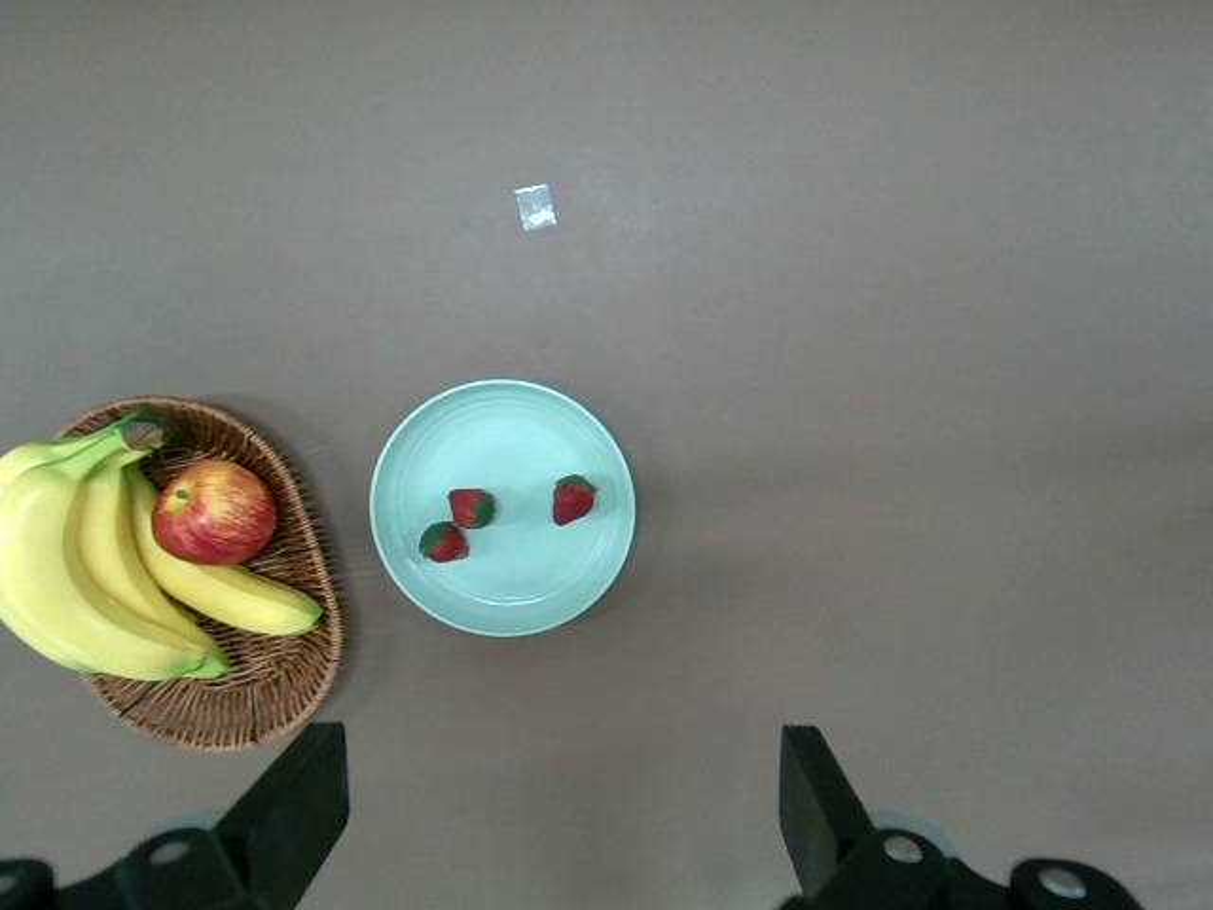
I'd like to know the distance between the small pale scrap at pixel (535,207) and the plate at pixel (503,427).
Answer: 16.4 cm
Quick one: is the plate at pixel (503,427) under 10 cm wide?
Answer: No
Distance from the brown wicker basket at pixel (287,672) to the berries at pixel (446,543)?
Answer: 17.5 cm
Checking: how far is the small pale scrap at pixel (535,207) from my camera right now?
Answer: 53.7 cm
